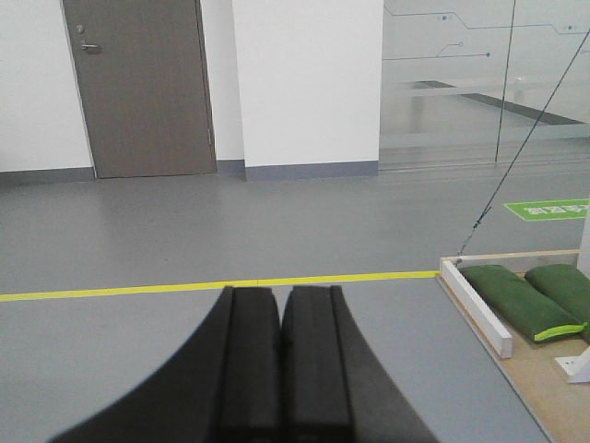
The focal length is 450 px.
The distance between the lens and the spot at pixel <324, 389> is 0.09 metres.
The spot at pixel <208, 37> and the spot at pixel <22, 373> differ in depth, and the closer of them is the spot at pixel <22, 373>.
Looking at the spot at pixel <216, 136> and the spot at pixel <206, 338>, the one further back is the spot at pixel <216, 136>.
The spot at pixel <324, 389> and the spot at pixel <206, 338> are 0.03 metres apart.
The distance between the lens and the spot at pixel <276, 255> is 2.18 metres.
